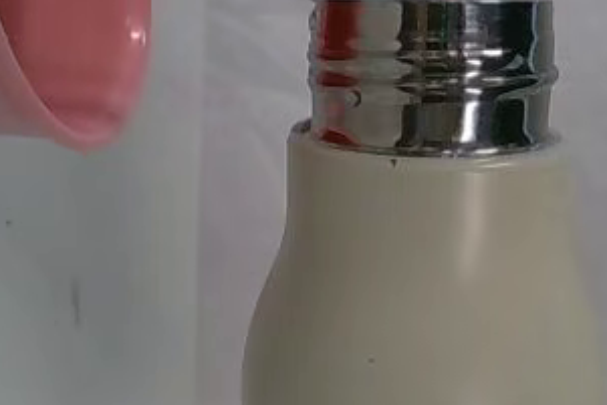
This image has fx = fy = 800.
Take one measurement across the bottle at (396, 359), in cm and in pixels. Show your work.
Actual size ≈ 5.9 cm
Endpoints: (244, 367), (596, 349)
Apparent size = √((596 − 244)² + (367 − 349)²) = 352 px
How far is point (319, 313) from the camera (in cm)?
12.4
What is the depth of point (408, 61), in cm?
11.4
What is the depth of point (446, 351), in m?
0.120
